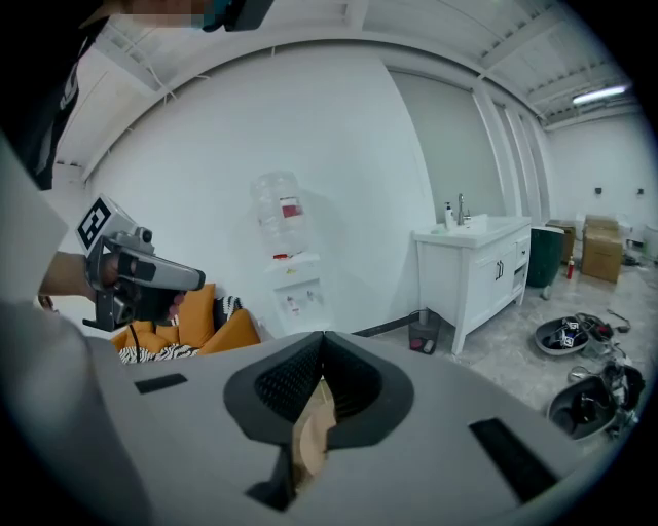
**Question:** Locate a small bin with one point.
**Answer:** (422, 334)

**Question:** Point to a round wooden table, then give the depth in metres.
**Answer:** This image doesn't seem to have a round wooden table in it.

